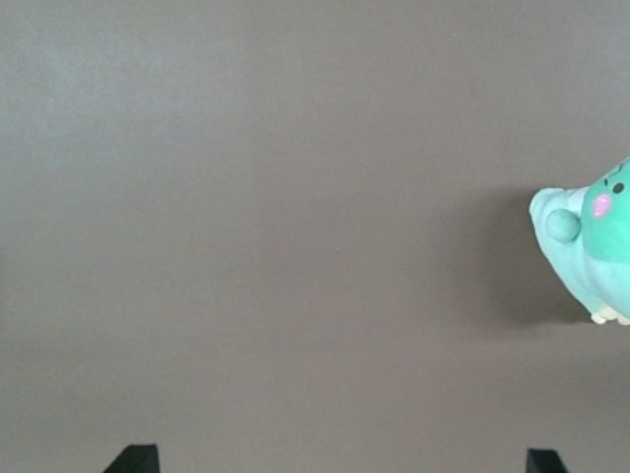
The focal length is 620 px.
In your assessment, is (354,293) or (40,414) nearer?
(354,293)

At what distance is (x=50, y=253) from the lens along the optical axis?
0.609 metres

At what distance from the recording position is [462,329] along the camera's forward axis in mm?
577

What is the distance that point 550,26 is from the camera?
53.6 centimetres

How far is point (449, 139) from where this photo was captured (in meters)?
0.557

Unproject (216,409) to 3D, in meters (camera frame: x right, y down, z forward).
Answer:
(-0.093, 0.166, 0.612)

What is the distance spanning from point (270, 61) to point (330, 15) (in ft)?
0.221

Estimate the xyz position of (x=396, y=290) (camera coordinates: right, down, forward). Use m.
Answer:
(0.077, 0.051, 0.579)

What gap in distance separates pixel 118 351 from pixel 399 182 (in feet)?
1.019

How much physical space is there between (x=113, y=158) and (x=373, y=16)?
269mm

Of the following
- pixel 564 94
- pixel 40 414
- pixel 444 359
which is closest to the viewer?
pixel 564 94

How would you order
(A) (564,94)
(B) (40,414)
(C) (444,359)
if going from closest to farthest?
(A) (564,94) < (C) (444,359) < (B) (40,414)

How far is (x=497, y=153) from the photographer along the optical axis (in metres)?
0.554

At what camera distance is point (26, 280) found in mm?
615

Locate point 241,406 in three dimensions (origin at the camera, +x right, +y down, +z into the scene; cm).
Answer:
(-6.9, 16.3, 60.9)

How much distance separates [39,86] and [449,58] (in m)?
0.370

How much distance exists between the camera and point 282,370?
60.0 centimetres

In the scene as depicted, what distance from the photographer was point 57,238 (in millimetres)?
607

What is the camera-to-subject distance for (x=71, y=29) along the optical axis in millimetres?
582

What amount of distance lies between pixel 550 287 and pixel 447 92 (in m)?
0.205

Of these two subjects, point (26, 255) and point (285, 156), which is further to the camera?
point (26, 255)

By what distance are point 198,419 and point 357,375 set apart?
16.0cm
